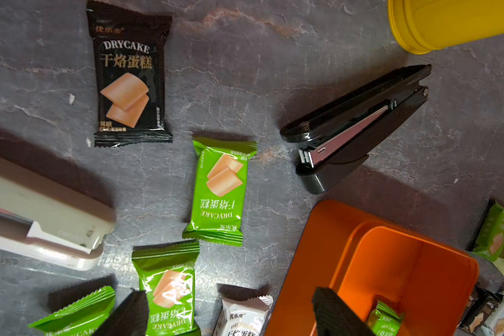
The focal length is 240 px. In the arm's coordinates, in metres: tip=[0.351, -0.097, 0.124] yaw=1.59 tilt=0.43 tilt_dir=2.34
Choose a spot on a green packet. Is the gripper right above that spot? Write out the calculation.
Green packet: pixel (221, 180)
Spot straight below the gripper: (192, 214)
Gap right in the picture ≈ 0.023 m
Gap up in the picture ≈ 0.024 m
Picture right, in the arm's axes = (cos(yaw), sin(yaw)) = (cos(1.59), sin(1.59)) = (-0.019, 1.000)
Picture up, in the arm's axes = (-sin(yaw), cos(yaw)) = (-1.000, -0.019)
Move = gap right * picture right + gap up * picture up = 0.023 * (-0.019, 1.000) + 0.024 * (-1.000, -0.019) = (-0.024, 0.023) m
Goal = tip + move = (0.351, -0.097) + (-0.024, 0.023) = (0.327, -0.074) m
Distance to move = sqrt((-0.024)^2 + 0.023^2) = 0.033 m
Lined up (within 0.02 m)? 0.033 >= 0.02, so no
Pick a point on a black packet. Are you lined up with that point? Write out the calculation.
Black packet: pixel (128, 33)
Spot straight below the gripper: (192, 214)
Gap right in the picture ≈ -0.038 m
Gap up in the picture ≈ 0.120 m
Picture right, in the arm's axes = (cos(yaw), sin(yaw)) = (cos(1.59), sin(1.59)) = (-0.019, 1.000)
Picture up, in the arm's axes = (-sin(yaw), cos(yaw)) = (-1.000, -0.019)
Move = gap right * picture right + gap up * picture up = -0.038 * (-0.019, 1.000) + 0.120 * (-1.000, -0.019) = (-0.119, -0.040) m
Goal = tip + move = (0.351, -0.097) + (-0.119, -0.040) = (0.232, -0.137) m
Distance to move = sqrt((-0.119)^2 + (-0.040)^2) = 0.126 m
Lined up (within 0.02 m)? 0.126 >= 0.02, so no
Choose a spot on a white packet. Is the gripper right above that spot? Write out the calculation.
White packet: pixel (242, 318)
Spot straight below the gripper: (192, 214)
Gap right in the picture ≈ 0.043 m
Gap up in the picture ≈ -0.102 m
Picture right, in the arm's axes = (cos(yaw), sin(yaw)) = (cos(1.59), sin(1.59)) = (-0.019, 1.000)
Picture up, in the arm's axes = (-sin(yaw), cos(yaw)) = (-1.000, -0.019)
Move = gap right * picture right + gap up * picture up = 0.043 * (-0.019, 1.000) + (-0.102) * (-1.000, -0.019) = (0.101, 0.045) m
Goal = tip + move = (0.351, -0.097) + (0.101, 0.045) = (0.452, -0.052) m
Distance to move = sqrt(0.101^2 + 0.045^2) = 0.111 m
Lined up (within 0.02 m)? 0.111 >= 0.02, so no
